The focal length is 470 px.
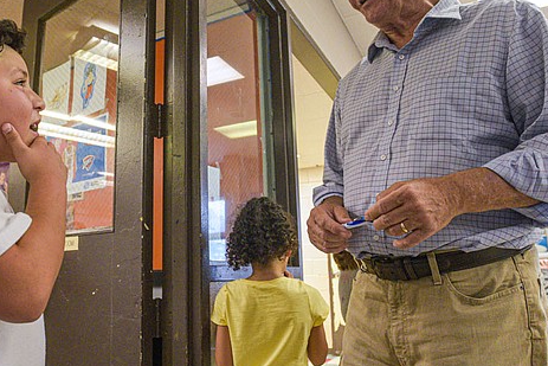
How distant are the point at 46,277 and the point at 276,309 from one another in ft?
3.58

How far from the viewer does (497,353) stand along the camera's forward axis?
0.97 metres

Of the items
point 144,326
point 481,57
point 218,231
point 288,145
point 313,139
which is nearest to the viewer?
point 481,57

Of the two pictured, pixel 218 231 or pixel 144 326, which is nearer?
pixel 144 326

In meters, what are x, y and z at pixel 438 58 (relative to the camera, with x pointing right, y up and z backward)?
(0.38, 0.29, -1.16)

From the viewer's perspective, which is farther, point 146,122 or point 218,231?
point 218,231

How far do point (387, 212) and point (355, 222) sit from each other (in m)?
0.16

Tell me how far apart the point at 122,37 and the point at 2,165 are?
45.9 inches

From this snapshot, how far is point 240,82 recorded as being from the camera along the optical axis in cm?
231

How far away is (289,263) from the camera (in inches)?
90.7

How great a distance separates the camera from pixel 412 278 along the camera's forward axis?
3.49ft

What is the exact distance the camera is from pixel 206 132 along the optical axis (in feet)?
5.25

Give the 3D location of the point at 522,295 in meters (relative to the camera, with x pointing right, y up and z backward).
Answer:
(0.49, -0.23, -1.00)

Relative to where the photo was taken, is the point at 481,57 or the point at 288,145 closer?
the point at 481,57

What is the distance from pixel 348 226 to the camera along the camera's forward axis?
110 cm

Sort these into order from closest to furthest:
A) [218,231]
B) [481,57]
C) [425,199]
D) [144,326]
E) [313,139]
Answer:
[425,199], [481,57], [144,326], [218,231], [313,139]

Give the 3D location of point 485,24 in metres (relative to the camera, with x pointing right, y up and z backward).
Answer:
(0.48, 0.36, -1.13)

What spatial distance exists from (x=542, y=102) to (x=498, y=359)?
1.73 feet

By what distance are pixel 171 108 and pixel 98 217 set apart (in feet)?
1.54

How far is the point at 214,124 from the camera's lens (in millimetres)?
1975

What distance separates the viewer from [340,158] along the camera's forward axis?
4.72ft

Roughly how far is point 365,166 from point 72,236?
1065 millimetres

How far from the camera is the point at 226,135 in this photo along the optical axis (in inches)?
81.8
